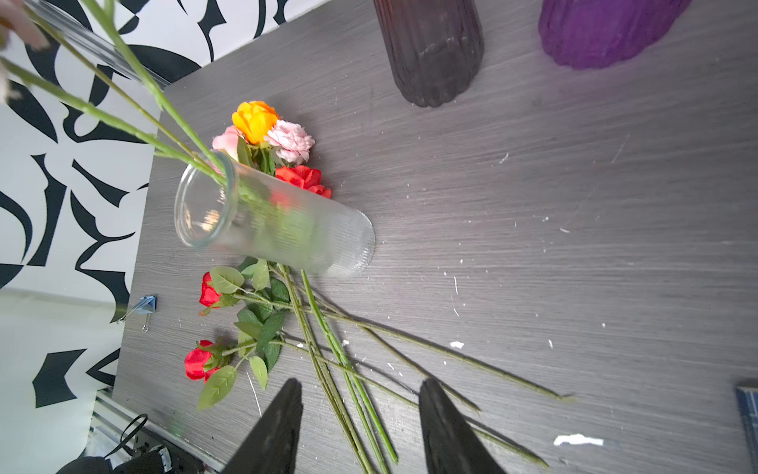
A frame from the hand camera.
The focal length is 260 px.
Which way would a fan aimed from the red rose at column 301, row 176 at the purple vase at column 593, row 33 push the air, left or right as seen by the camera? Right
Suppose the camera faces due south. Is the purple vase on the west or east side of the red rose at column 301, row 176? West
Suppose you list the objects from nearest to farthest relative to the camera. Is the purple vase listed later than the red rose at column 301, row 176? No
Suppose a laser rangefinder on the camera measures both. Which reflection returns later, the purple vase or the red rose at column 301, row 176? The red rose
